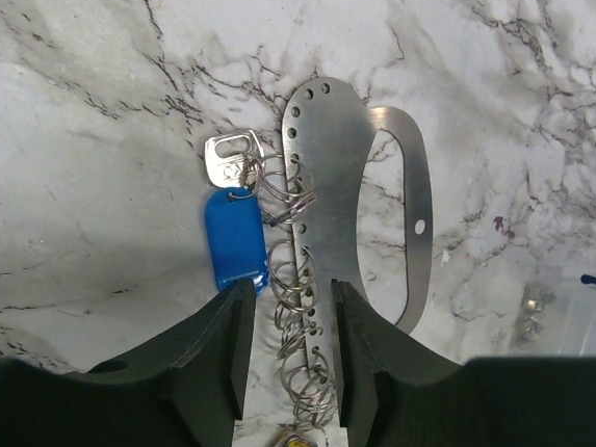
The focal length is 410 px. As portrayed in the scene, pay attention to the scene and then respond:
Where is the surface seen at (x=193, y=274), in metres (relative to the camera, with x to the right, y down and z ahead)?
(-0.041, 0.020, 0.162)

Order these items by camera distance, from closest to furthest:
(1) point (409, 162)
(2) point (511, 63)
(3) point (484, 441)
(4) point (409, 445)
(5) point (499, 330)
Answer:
(3) point (484, 441) < (4) point (409, 445) < (1) point (409, 162) < (2) point (511, 63) < (5) point (499, 330)

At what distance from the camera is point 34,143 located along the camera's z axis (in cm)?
13.0

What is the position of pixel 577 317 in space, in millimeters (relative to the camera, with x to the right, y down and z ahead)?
(194, 65, 272)

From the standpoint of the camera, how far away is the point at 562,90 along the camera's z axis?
0.248 meters

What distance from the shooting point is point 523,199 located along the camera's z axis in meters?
0.250

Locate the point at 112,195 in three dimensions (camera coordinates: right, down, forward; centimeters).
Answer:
(-6.4, -0.9, 14.3)

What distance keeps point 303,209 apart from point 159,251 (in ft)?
0.203

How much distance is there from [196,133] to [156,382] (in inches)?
4.27

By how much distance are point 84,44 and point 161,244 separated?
0.231 ft

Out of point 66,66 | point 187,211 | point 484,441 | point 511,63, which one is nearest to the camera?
point 484,441

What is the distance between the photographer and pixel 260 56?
158 millimetres

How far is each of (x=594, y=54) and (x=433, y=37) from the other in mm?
141

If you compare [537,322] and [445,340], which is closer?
[445,340]

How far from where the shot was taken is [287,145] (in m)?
0.170

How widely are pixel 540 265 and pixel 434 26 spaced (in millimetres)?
178

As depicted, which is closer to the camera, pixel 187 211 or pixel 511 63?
pixel 187 211

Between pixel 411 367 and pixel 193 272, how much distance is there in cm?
10.9

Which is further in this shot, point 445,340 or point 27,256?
point 445,340

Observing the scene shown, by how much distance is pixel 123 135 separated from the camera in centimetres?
14.1

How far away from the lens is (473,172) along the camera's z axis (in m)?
0.225

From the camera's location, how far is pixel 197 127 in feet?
0.499

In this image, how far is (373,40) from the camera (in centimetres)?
18.0
